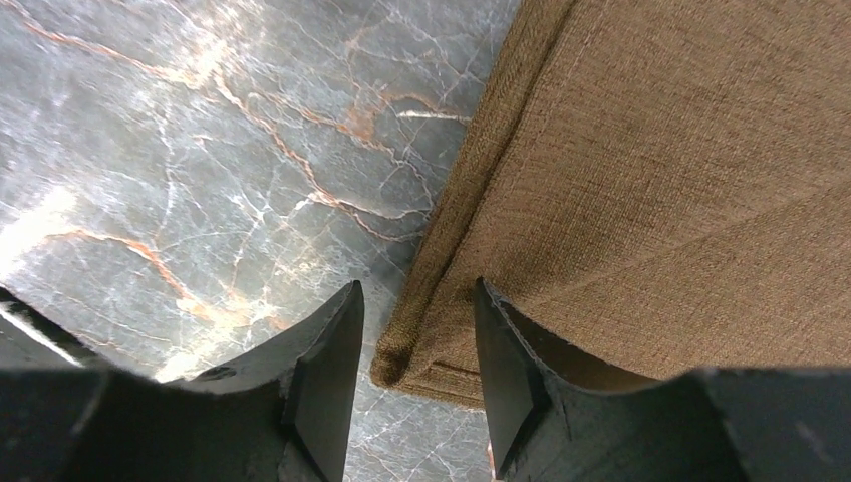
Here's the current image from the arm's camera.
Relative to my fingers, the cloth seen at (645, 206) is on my right.
